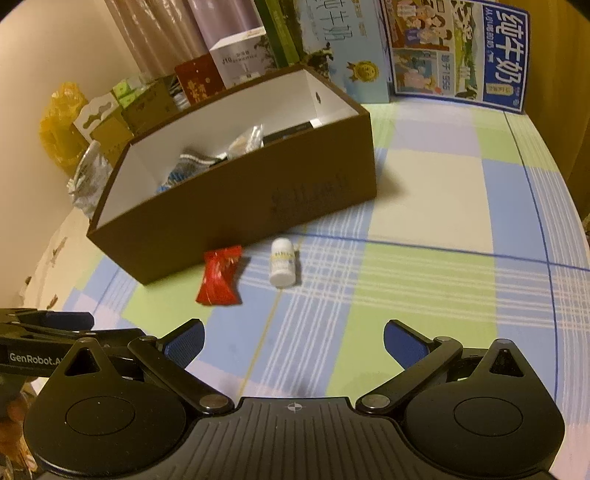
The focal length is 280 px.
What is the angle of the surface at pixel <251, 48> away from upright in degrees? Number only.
0
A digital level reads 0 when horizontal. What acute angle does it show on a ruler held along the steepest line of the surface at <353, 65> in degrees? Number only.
89
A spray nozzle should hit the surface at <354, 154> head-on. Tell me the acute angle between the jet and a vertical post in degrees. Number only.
90
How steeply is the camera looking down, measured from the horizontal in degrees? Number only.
50
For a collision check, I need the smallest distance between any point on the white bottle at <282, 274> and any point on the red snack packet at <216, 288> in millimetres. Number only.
39
